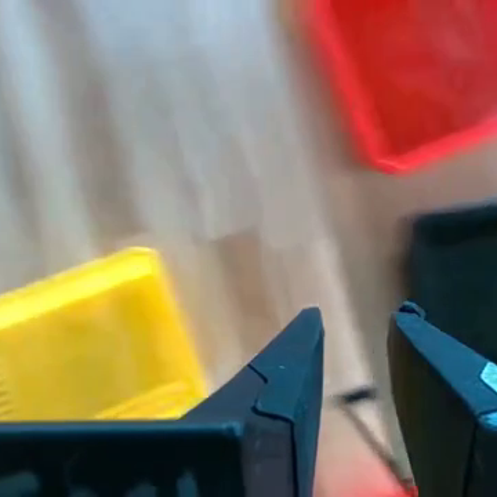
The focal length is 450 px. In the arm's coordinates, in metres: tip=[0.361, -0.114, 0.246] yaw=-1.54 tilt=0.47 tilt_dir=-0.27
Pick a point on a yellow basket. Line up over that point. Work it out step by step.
Yellow basket: pixel (66, 351)
Spot straight below the gripper: (281, 300)
Error right in the picture ≈ -0.160 m
Error up in the picture ≈ -0.038 m
Picture right, in the arm's axes = (cos(yaw), sin(yaw)) = (cos(-1.54), sin(-1.54)) = (0.031, -1.000)
Picture up, in the arm's axes = (-sin(yaw), cos(yaw)) = (1.000, 0.031)
Move = error right · picture right + error up · picture up = -0.160 · (0.031, -1.000) + (-0.038) · (1.000, 0.031) = (-0.043, 0.159) m
Goal = tip + move = (0.361, -0.114) + (-0.043, 0.159) = (0.318, 0.045) m
Distance to move = √((-0.043)² + 0.159²) = 0.165 m
Lined up to begin with (within 0.02 m)? 0.165 ≥ 0.02, so no
